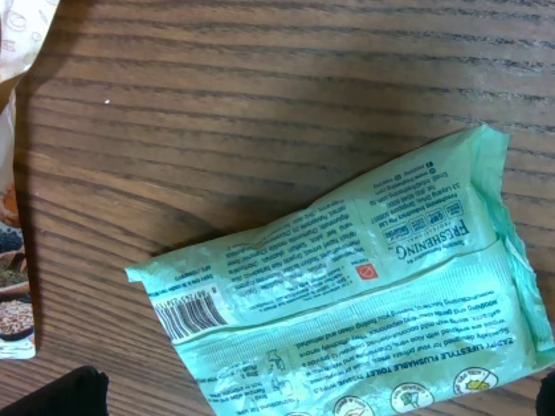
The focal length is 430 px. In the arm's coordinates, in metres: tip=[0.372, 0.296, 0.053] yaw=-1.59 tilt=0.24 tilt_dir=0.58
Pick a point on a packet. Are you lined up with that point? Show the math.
Packet: at (350, 314)
Spot straight below the gripper: (348, 326)
Offset right in the picture ≈ 0.001 m
Offset up in the picture ≈ 0.004 m
Picture right, in the arm's axes = (cos(yaw), sin(yaw)) = (cos(-1.59), sin(-1.59)) = (-0.019, -1.000)
Picture up, in the arm's axes = (-sin(yaw), cos(yaw)) = (1.000, -0.019)
Move = offset right * picture right + offset up * picture up = 0.001 * (-0.019, -1.000) + 0.004 * (1.000, -0.019) = (0.004, -0.001) m
Target = tip + move = (0.372, 0.296) + (0.004, -0.001) = (0.376, 0.295) m
Length of the move = sqrt(0.004^2 + (-0.001)^2) = 0.004 m
Lined up (within 0.02 m)? 0.004 < 0.02, so yes
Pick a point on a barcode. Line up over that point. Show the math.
Barcode: at (187, 314)
Spot straight below the gripper: (348, 326)
Offset right in the picture ≈ -0.051 m
Offset up in the picture ≈ 0.000 m
Picture right, in the arm's axes = (cos(yaw), sin(yaw)) = (cos(-1.59), sin(-1.59)) = (-0.019, -1.000)
Picture up, in the arm's axes = (-sin(yaw), cos(yaw)) = (1.000, -0.019)
Move = offset right * picture right + offset up * picture up = -0.051 * (-0.019, -1.000) + 0.000 * (1.000, -0.019) = (0.001, 0.051) m
Target = tip + move = (0.372, 0.296) + (0.001, 0.051) = (0.373, 0.347) m
Length of the move = sqrt(0.001^2 + 0.051^2) = 0.051 m
Lined up before moving (within 0.02 m)? 0.051 >= 0.02, so no
